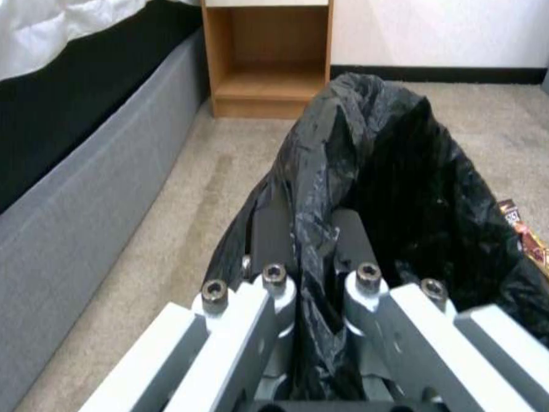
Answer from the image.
Tell me the distance from the camera to the brown-gold wrapper at (536, 247). I need it in cm. Number only.
59.3
Which one is deeper in the image, the point at (24, 60) or the point at (351, 16)?
point at (351, 16)
Roughly how far is the point at (505, 181) from the brown-gold wrapper at (536, 247) in the actual scene (cm)? Number only.
20.9
I want to know how far the point at (118, 48) is from the camera. I need it in cm. Number only.
65.1
please estimate depth for the point at (505, 181)
I need it in cm. Number only.
75.8
If I'm looking through this camera, how far away is the point at (169, 157) (cm)? Number only.
82.8
What distance separates the point at (24, 60) from the point at (351, 16) (cm)? Number only.
105.9
Need depth of the point at (301, 23) from the camera. I need it in cm. Number only.
115.9
